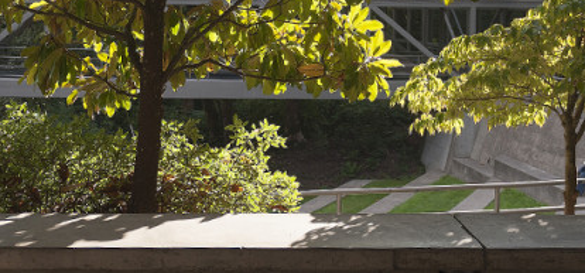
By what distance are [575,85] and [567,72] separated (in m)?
0.21

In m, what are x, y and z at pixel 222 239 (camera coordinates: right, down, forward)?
(-0.34, 0.49, 4.80)

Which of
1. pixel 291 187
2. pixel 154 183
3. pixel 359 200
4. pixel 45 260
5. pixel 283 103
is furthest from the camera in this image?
pixel 283 103

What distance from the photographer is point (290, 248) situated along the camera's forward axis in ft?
15.2

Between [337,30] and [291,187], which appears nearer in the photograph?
[337,30]

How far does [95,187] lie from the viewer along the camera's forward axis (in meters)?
7.26

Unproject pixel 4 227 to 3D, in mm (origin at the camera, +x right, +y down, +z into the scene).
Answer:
(-1468, 463, 5060)

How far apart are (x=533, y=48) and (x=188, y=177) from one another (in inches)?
163

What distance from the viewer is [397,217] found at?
5616 millimetres

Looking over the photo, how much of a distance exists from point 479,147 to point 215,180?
72.5ft

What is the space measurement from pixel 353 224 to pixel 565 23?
493 centimetres

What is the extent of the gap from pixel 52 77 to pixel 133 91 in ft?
4.42

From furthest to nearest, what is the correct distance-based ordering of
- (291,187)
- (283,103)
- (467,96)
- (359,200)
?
(283,103) → (359,200) → (467,96) → (291,187)

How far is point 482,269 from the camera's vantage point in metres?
4.76

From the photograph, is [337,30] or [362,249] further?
[337,30]

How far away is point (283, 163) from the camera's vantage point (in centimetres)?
3568

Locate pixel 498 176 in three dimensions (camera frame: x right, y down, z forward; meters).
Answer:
(5.11, 0.98, 25.40)

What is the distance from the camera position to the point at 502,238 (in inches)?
194

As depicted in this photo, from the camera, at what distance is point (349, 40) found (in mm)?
6544

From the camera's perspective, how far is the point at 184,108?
3993 centimetres

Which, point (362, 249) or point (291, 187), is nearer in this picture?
point (362, 249)

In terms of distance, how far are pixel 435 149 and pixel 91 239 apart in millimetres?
29370

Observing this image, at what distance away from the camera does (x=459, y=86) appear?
10539 mm
